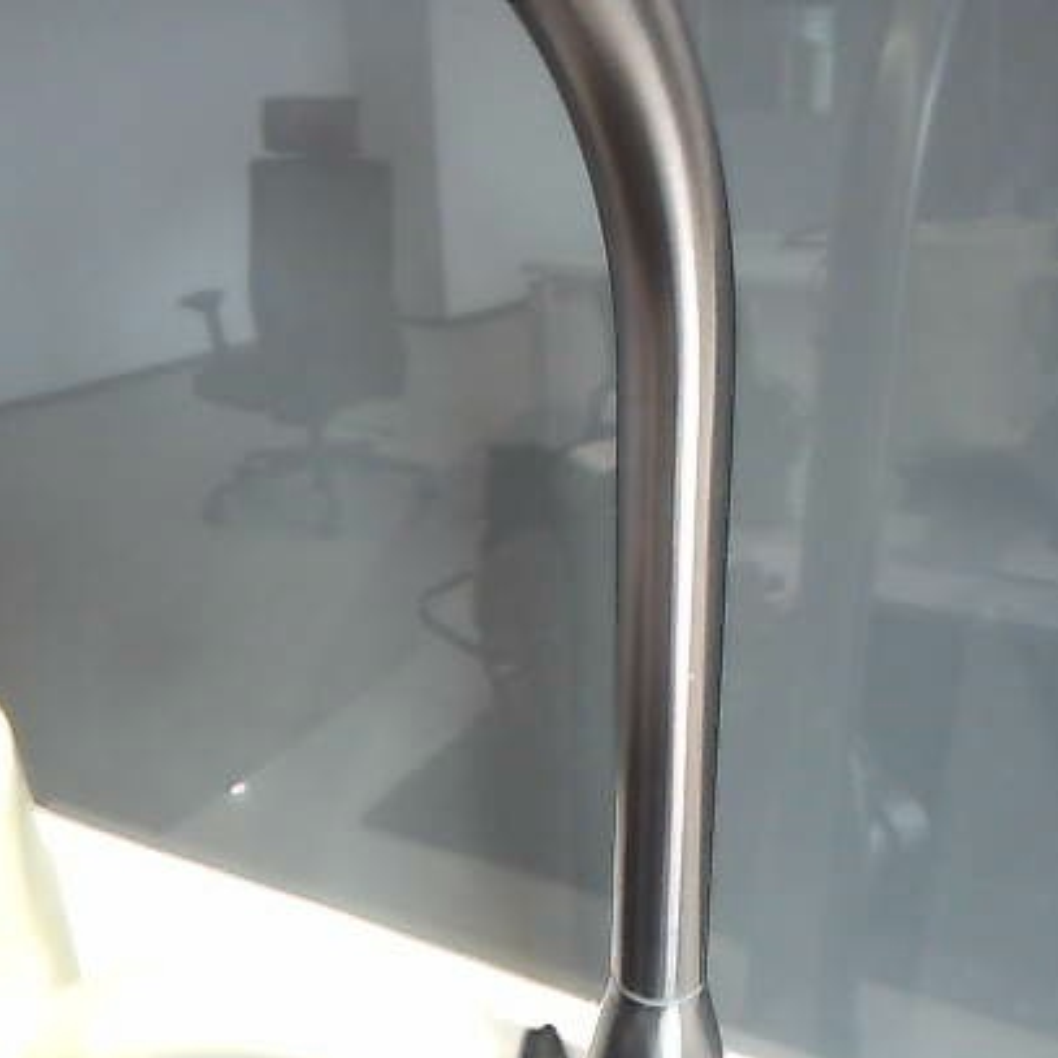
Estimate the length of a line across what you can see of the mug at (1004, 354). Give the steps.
Actual span ≈ 5.2 cm
Endpoints: (995, 450), (1019, 220)
Span in the image = √((1019 − 995)² + (450 − 220)²) = 231 px
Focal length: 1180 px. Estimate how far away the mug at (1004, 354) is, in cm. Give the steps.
Distance = focal length × actual span / span in the image = 1180 × 5.2 / 231 = 26.6 cm
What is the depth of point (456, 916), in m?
0.429
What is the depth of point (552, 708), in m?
0.375
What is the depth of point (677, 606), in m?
0.251
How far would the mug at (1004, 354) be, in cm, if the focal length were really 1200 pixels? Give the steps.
Distance = focal length × actual span / span in the image = 1200 × 5.2 / 231 = 27.0 cm
